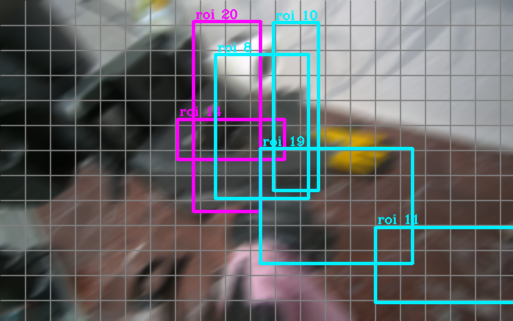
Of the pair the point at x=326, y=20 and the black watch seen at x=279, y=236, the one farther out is the point at x=326, y=20.
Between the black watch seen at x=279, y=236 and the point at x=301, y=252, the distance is 1.1 centimetres.
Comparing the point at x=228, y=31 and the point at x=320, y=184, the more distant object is the point at x=228, y=31.
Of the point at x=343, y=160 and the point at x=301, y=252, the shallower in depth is the point at x=301, y=252.
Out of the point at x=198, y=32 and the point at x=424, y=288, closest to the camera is the point at x=424, y=288.
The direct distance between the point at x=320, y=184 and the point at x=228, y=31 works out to 71.4 centimetres.
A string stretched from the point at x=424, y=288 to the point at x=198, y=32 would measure 92.4 centimetres.
